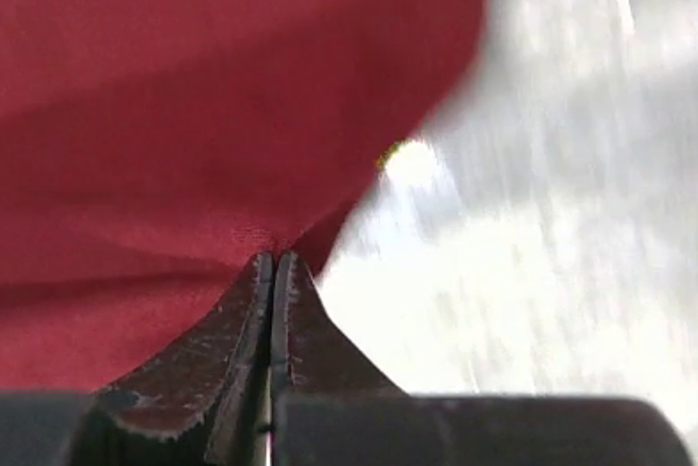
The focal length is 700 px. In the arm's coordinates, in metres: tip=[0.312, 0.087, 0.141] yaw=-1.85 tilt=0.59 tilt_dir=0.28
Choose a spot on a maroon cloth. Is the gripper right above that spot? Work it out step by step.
Maroon cloth: at (80, 27)
Where the gripper would land: (407, 111)
Error right in the image ≈ -0.136 m
Error up in the image ≈ 0.024 m
Image right, in the arm's axes = (cos(yaw), sin(yaw)) = (cos(-1.85), sin(-1.85)) = (-0.276, -0.961)
Image up, in the arm's axes = (-sin(yaw), cos(yaw)) = (0.961, -0.276)
Move = error right × image right + error up × image up = -0.136 × (-0.276, -0.961) + 0.024 × (0.961, -0.276) = (0.061, 0.124) m
Goal = tip + move = (0.312, 0.087) + (0.061, 0.124) = (0.373, 0.211) m
Length of the move = √(0.061² + 0.124²) = 0.138 m
Lined up (within 0.02 m)? 0.138 ≥ 0.02, so no
